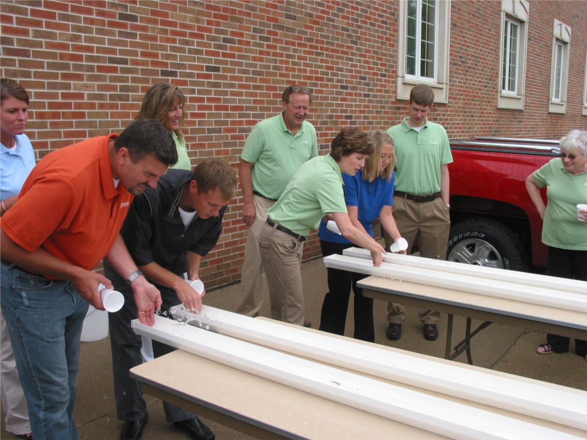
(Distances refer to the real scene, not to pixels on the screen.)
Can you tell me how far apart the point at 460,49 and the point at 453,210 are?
5224 mm

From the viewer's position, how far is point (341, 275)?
3635 millimetres

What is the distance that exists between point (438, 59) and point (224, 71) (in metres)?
5.14

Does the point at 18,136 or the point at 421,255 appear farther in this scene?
the point at 421,255

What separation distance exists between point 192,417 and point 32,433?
897mm

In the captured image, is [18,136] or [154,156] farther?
[18,136]

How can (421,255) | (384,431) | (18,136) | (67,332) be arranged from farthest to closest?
(421,255)
(18,136)
(67,332)
(384,431)

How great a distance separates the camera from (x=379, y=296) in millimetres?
3072

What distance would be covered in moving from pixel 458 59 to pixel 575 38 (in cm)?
796

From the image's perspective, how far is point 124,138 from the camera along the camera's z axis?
2.06m

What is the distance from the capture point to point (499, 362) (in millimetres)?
4039

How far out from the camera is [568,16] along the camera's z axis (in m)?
14.1

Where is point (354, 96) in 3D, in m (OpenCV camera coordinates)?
(0.83, -1.67, 7.04)

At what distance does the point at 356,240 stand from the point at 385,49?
16.6 feet

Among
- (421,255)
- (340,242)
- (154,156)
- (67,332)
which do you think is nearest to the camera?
(154,156)

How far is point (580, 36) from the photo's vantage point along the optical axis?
50.5 ft

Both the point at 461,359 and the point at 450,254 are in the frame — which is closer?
the point at 461,359

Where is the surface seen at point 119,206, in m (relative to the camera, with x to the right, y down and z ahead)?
(-0.75, -0.06, 2.23)

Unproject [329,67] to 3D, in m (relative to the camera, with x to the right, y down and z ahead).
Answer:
(0.45, -1.93, 6.54)

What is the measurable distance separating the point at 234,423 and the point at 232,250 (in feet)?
12.6

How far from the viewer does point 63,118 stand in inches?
156

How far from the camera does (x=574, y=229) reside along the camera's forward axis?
156 inches

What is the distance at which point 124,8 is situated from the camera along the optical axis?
169 inches
